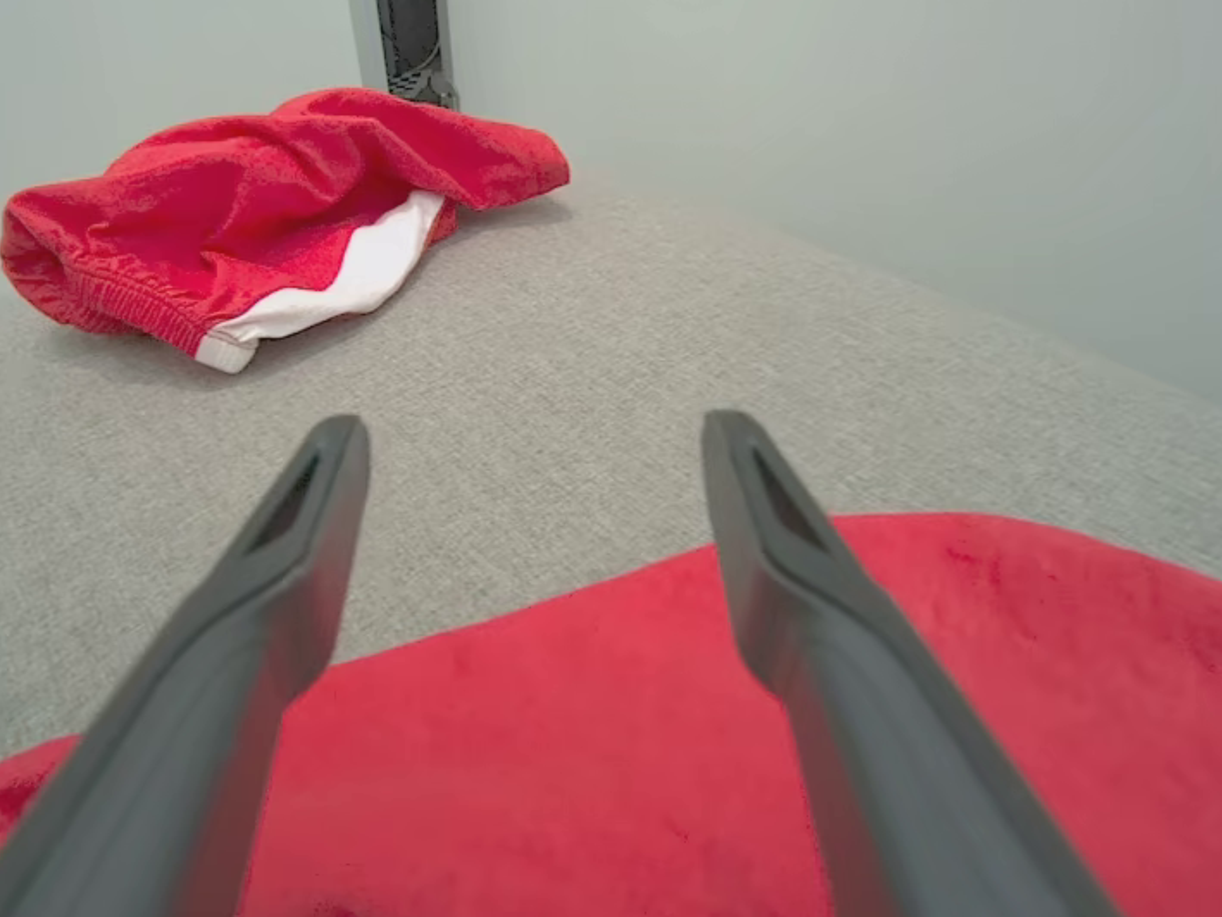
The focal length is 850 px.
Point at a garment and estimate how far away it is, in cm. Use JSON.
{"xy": [247, 233], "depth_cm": 40.2}
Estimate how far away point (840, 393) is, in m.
0.32
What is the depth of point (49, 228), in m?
0.35
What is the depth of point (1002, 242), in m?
0.64
